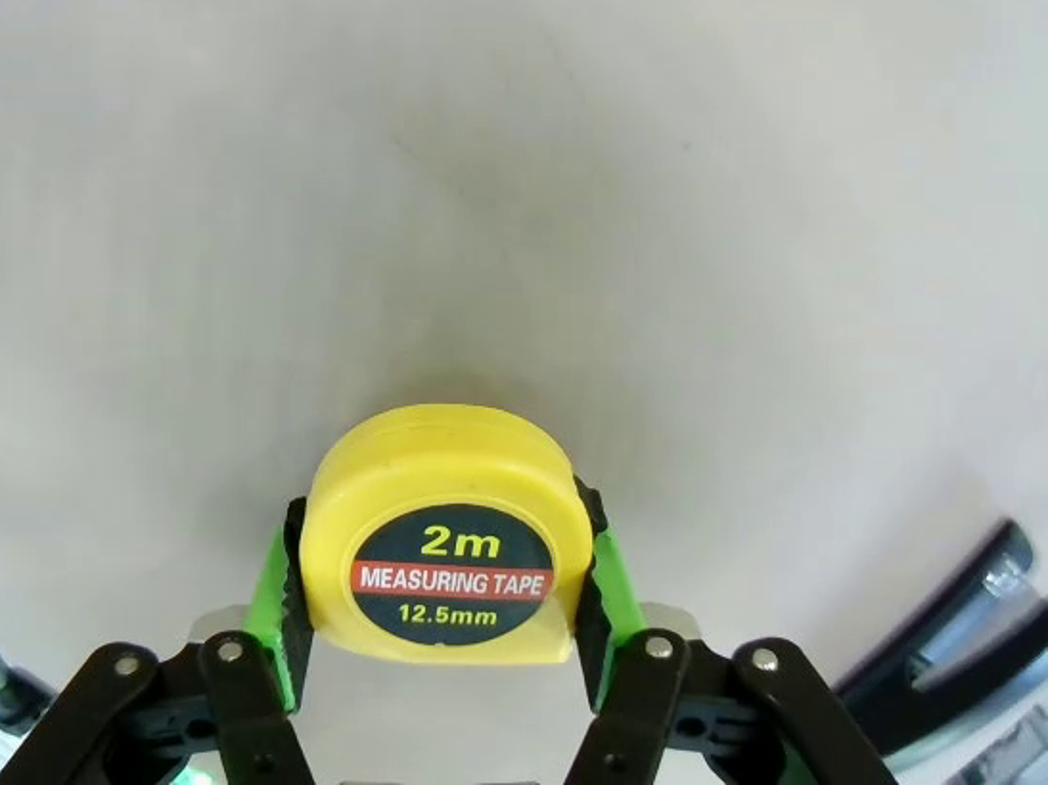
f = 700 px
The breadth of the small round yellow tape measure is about 5.1 cm.
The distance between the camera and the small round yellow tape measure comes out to 11.7 cm.
